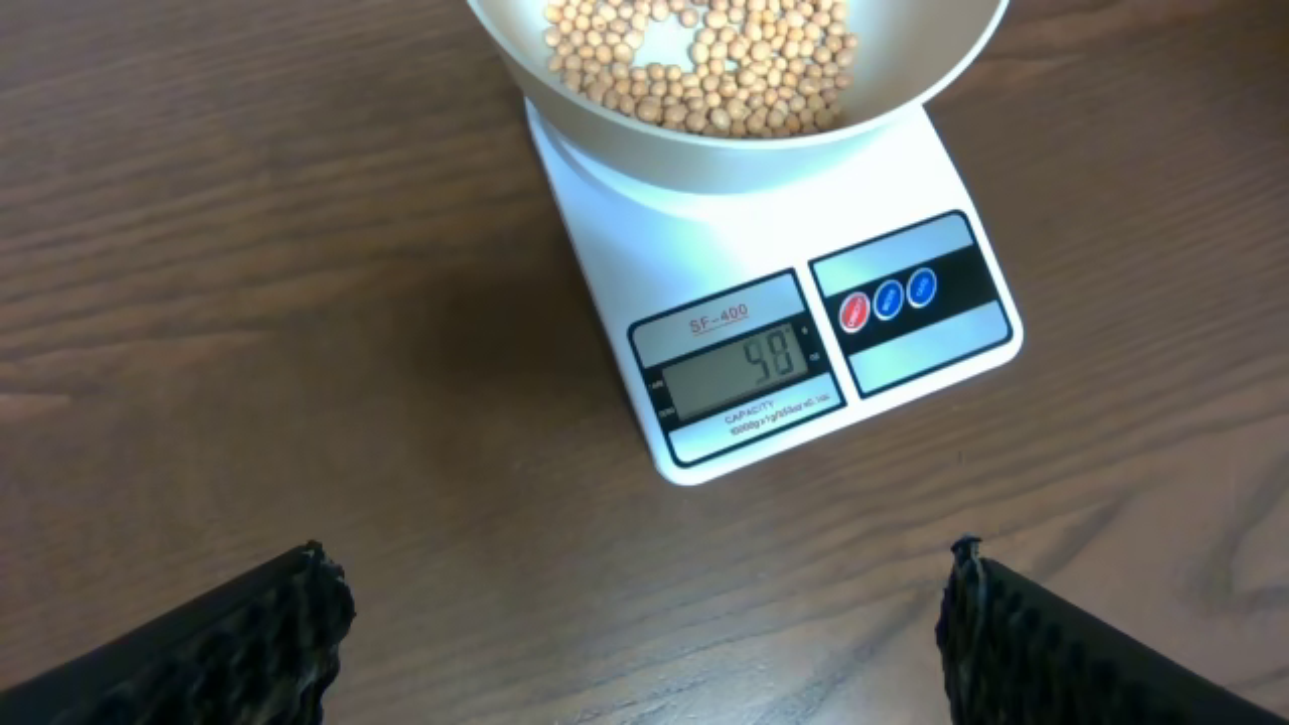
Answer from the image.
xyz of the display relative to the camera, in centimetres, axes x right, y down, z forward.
(4.0, -0.1, 24.0)
